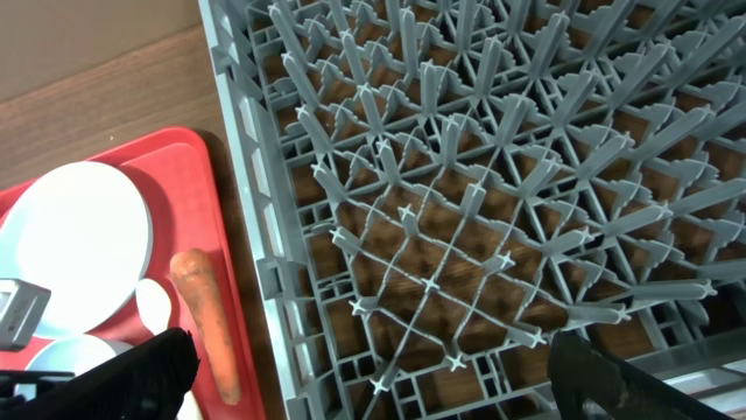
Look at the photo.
1. Suppose you trimmed away the left half of the picture. Would most of the carrot remain?
A) no
B) yes
A
2. Scanning sideways across the image, starting from which edge, right or left, would the carrot turn up sooner?
A) right
B) left
B
